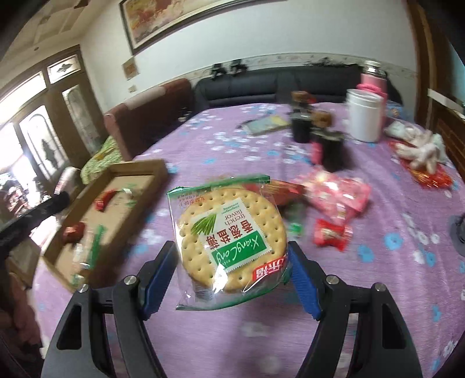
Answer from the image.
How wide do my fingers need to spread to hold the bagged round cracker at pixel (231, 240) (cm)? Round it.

It's about 7 cm across.

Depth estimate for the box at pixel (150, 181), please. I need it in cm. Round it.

The box at pixel (150, 181) sits about 30 cm away.

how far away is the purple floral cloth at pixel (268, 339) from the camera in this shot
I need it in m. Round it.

Depth: 0.12 m.

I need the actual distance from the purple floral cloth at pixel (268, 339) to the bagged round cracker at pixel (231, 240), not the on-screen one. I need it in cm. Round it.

Roughly 11 cm.

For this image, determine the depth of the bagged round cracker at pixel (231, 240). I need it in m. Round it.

Roughly 0.11 m from the viewpoint.

